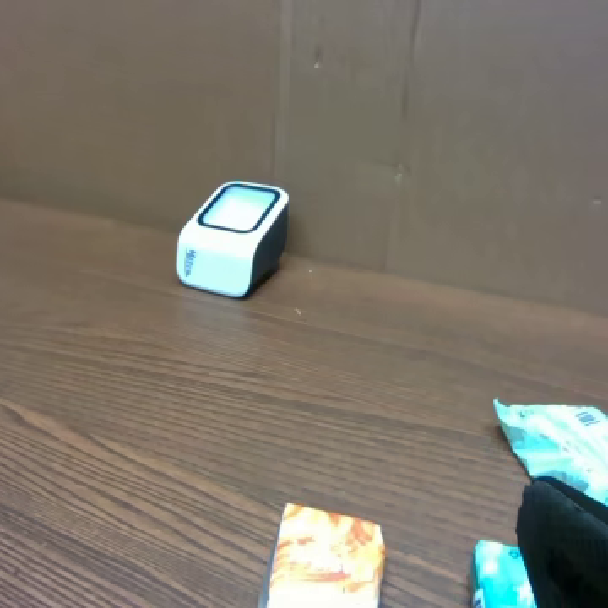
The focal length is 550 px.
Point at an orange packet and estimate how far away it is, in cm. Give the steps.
Pixel: (328, 548)
Endpoints: (273, 554), (381, 576)
Size in pixels = sqrt((381 - 273)**2 + (576 - 554)**2) = 110 px
Physical size ~ 5.2 cm
Depth = focal length * physical size / size in pixels = 550 * 5.2 / 110 = 26.0 cm
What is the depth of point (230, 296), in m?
0.57
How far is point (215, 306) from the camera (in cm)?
55.2
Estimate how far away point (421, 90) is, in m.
0.55
